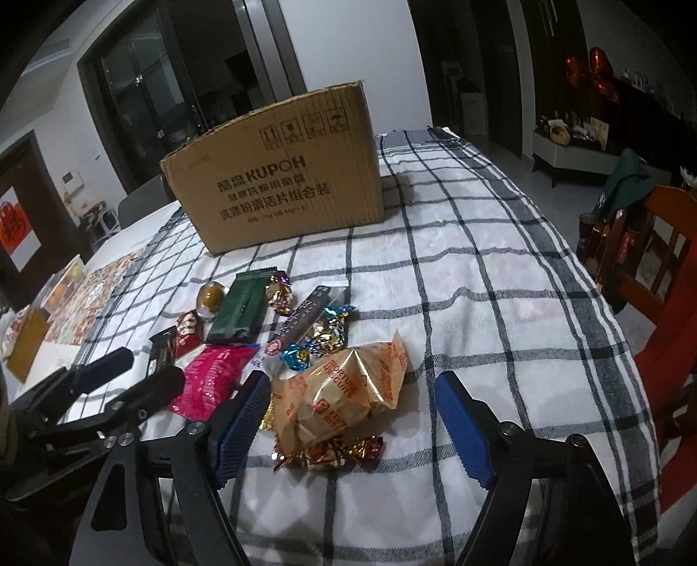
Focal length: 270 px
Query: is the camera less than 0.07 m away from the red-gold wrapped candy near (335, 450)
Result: no
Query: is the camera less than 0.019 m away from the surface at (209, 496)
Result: no
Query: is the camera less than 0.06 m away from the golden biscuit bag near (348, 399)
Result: no
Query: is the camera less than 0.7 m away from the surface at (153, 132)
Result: no
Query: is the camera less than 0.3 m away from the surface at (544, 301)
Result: yes
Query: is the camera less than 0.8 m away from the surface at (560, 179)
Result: no
